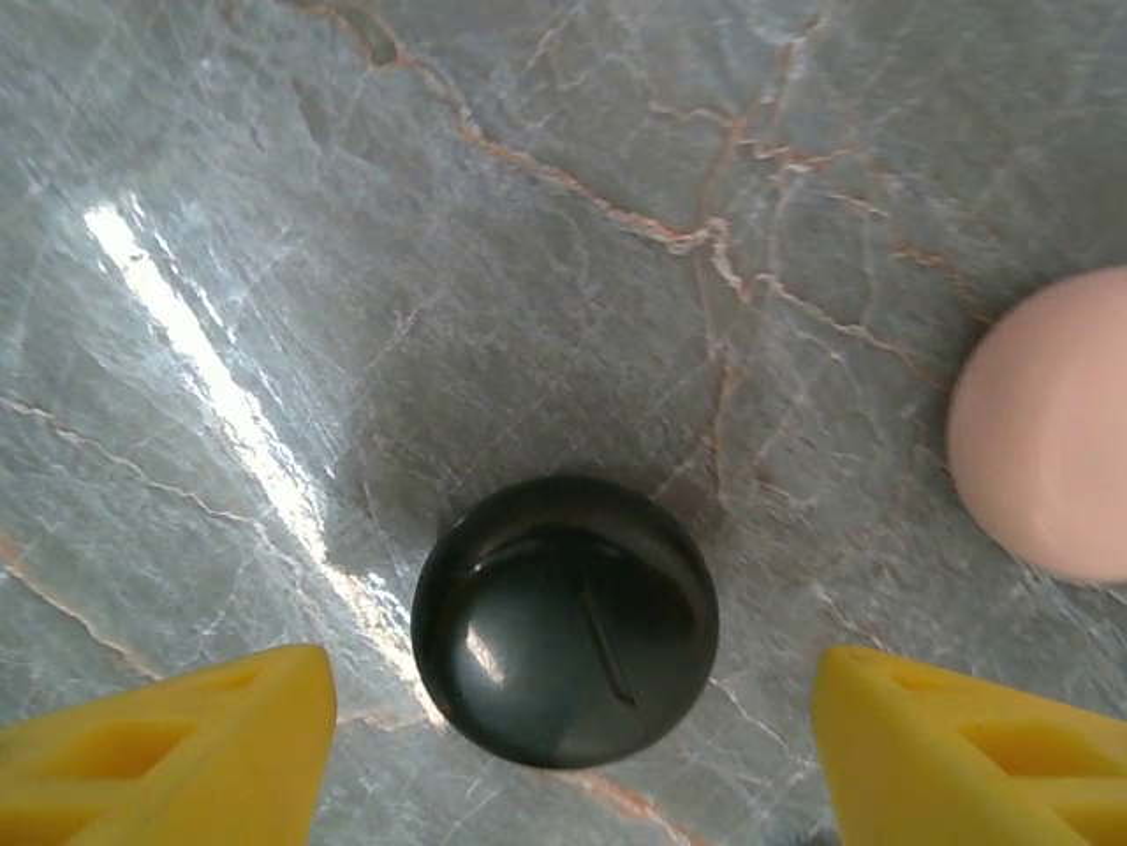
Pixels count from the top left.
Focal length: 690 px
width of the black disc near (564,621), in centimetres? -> 4.8 cm.
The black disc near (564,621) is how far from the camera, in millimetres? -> 106 mm.
